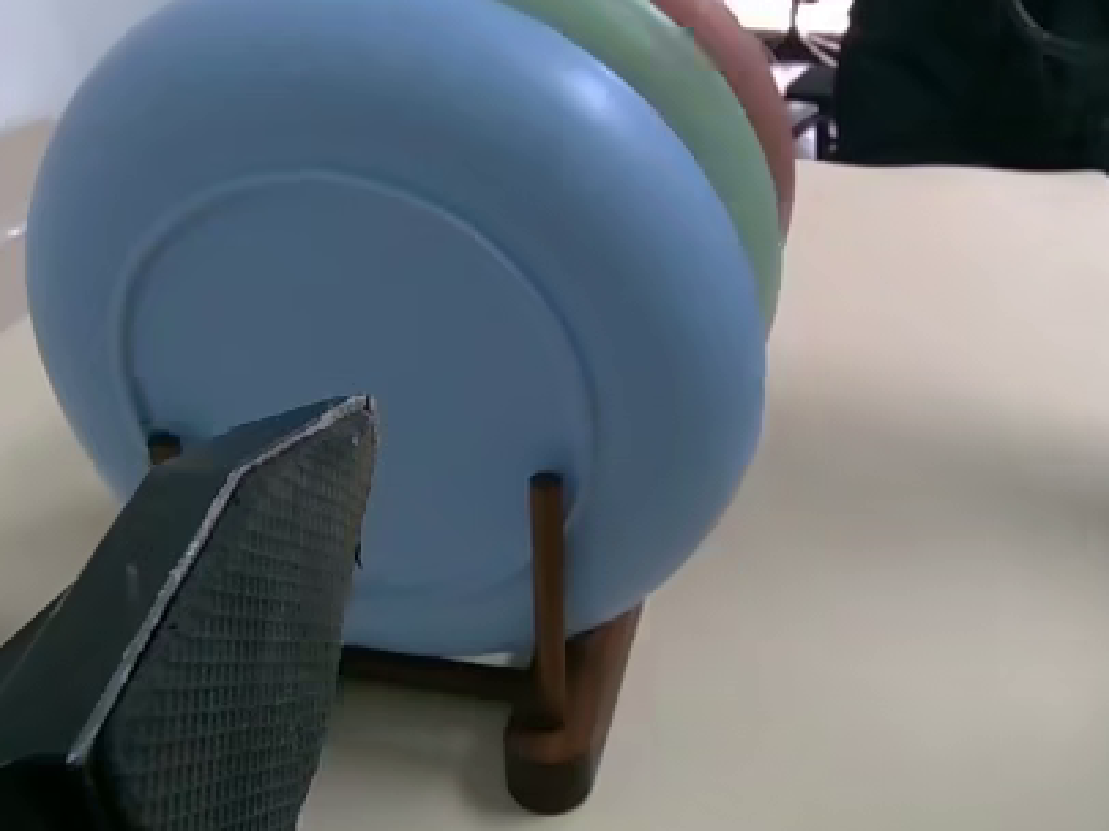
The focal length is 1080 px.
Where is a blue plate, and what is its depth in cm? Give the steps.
Pixel: (391, 266)
Edges: (80, 93), (721, 510)
Size in the image = sqrt((721 - 80)^2 + (510 - 93)^2) = 765 px
Physical size: about 17.4 cm
Distance from the camera = focal length * physical size / size in the image = 1080 * 17.4 / 765 = 24.6 cm
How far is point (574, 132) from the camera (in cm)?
21.2
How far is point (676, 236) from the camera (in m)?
0.222
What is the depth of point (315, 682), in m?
0.086
